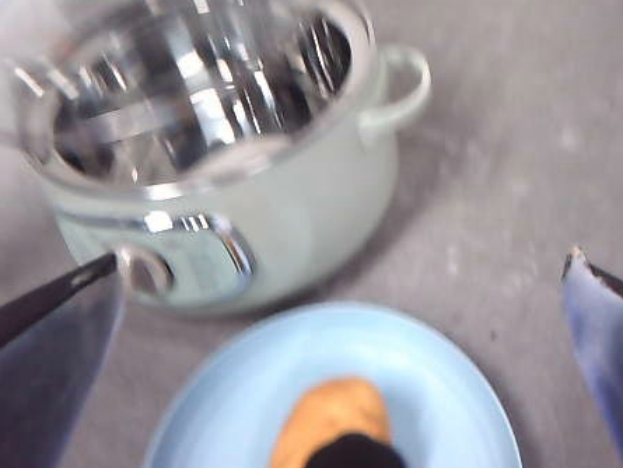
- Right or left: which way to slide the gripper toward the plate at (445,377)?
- Right
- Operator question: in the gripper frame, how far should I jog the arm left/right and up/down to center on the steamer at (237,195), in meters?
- Left: 0.058 m / down: 0.075 m
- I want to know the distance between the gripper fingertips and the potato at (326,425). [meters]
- 0.207 m
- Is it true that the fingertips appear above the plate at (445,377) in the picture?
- Yes
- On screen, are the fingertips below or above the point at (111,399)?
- Above
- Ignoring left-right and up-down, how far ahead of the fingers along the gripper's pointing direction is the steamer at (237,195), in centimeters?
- 19.6 cm
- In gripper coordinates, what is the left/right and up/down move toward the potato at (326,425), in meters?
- Left: 0.008 m / down: 0.165 m
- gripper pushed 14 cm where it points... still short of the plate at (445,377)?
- Yes
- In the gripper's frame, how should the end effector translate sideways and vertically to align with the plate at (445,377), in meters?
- Right: 0.060 m / down: 0.185 m
